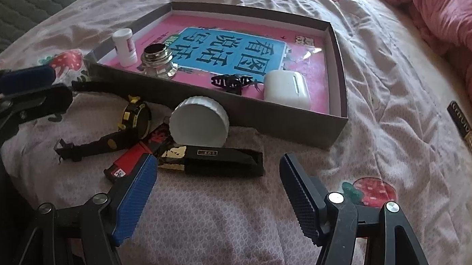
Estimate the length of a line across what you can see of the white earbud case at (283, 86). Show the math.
Actual span ≈ 4.4 cm
Edge pixels: (263, 83), (309, 92)
Span in pixels = sqrt((309 - 263)^2 + (92 - 83)^2) = 47 px
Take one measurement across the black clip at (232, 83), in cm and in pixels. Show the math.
Actual span ≈ 3.6 cm
Edge pixels: (211, 82), (246, 85)
Span in pixels = sqrt((246 - 211)^2 + (85 - 82)^2) = 35 px
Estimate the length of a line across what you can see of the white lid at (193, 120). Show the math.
Actual span ≈ 4.9 cm
Edge pixels: (169, 119), (229, 122)
Span in pixels = sqrt((229 - 169)^2 + (122 - 119)^2) = 60 px
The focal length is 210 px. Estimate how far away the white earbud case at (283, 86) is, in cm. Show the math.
Distance = focal length * actual span / span in pixels = 210 * 4.4 / 47 = 19.7 cm
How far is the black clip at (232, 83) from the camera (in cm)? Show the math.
Distance = focal length * actual span / span in pixels = 210 * 3.6 / 35 = 21.6 cm
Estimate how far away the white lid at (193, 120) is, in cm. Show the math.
Distance = focal length * actual span / span in pixels = 210 * 4.9 / 60 = 17.1 cm
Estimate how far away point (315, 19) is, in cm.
30.0
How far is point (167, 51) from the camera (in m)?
0.222
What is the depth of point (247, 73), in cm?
23.8
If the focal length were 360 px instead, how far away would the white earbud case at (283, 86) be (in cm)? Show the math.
Distance = focal length * actual span / span in pixels = 360 * 4.4 / 47 = 33.7 cm
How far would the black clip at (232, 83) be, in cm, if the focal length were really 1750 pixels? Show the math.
Distance = focal length * actual span / span in pixels = 1750 * 3.6 / 35 = 180.0 cm
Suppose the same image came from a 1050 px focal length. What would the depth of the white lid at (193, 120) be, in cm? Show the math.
Distance = focal length * actual span / span in pixels = 1050 * 4.9 / 60 = 85.8 cm
